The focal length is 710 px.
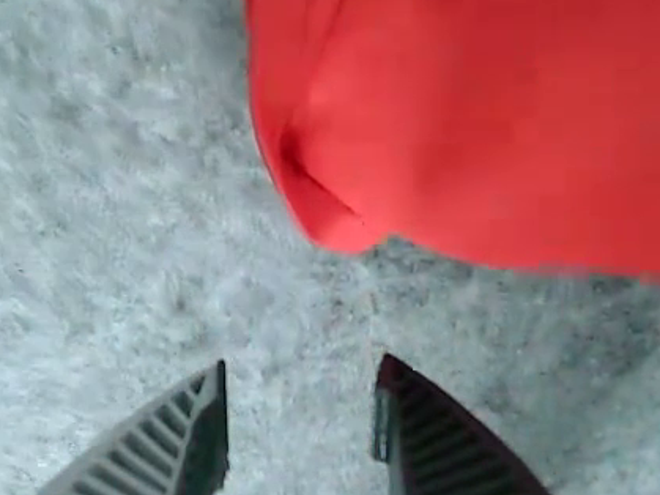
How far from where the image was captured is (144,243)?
0.571 feet

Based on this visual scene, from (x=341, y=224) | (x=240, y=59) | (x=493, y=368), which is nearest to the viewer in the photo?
(x=240, y=59)

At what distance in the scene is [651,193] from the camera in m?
0.187

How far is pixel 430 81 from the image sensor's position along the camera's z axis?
0.541ft

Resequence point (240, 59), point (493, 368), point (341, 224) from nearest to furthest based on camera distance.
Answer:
point (240, 59) < point (341, 224) < point (493, 368)

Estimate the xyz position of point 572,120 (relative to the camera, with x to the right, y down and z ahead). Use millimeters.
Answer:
(57, -30, 175)

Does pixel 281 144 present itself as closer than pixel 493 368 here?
Yes

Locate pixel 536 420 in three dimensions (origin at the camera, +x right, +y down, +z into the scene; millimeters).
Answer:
(63, 53, 222)

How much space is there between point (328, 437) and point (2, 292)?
10.0cm

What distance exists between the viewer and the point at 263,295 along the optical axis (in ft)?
0.607

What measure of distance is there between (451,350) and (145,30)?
0.117 metres

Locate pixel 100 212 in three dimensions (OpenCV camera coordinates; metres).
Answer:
(-0.055, -0.009, 0.169)

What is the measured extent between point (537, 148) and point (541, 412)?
0.088 metres

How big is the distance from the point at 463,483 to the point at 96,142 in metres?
0.111

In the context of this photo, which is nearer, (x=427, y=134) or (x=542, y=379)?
(x=427, y=134)

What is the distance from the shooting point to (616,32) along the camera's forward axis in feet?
0.544

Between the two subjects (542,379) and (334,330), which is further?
(542,379)

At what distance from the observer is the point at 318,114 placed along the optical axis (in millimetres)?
165

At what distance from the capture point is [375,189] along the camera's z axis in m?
0.174

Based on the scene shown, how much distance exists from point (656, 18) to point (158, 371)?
14.9 centimetres

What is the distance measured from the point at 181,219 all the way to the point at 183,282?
1.8cm

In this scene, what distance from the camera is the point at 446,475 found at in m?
0.098

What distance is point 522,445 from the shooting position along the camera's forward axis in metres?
0.227
